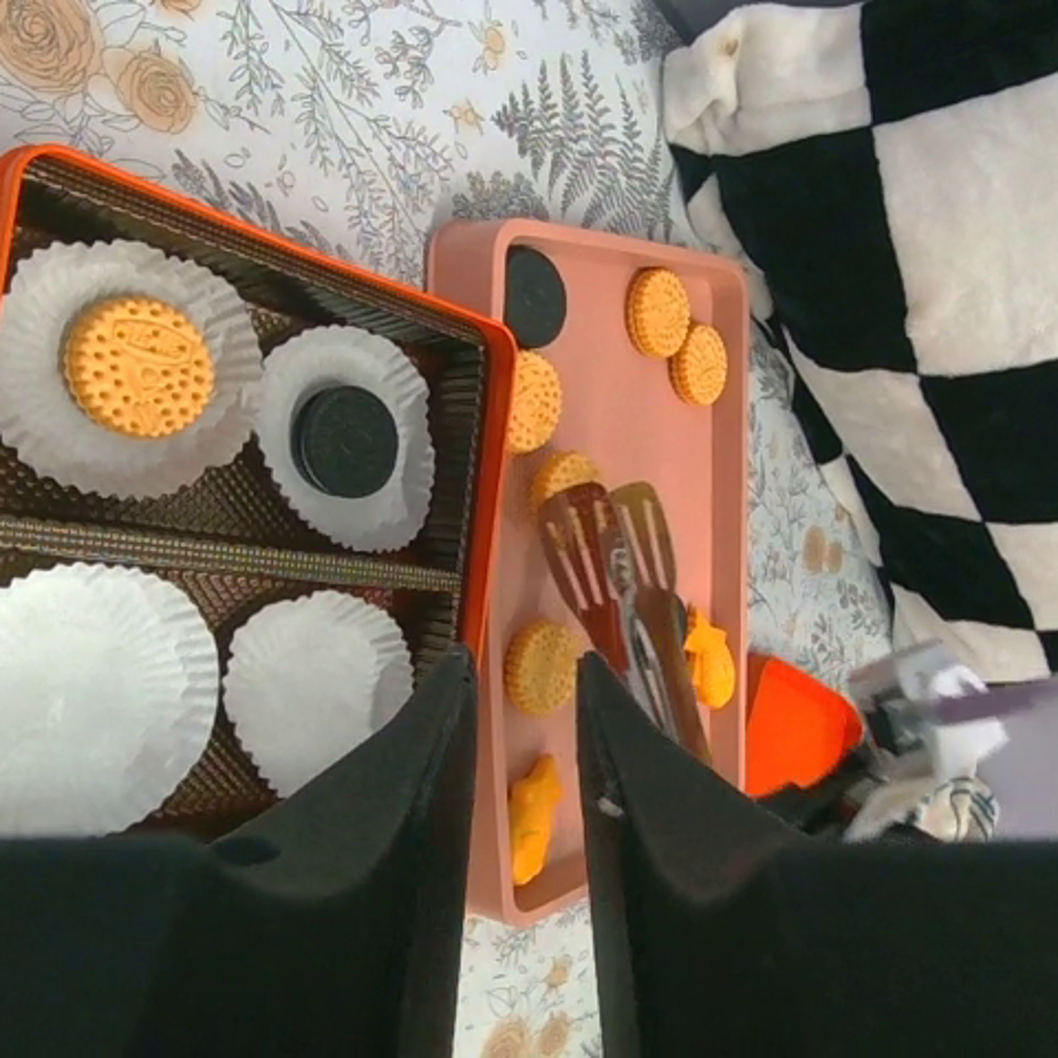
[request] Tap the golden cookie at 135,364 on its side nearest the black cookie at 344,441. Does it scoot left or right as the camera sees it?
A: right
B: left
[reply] B
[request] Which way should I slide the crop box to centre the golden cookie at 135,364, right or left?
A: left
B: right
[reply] A
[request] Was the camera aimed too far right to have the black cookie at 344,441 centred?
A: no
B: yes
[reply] B
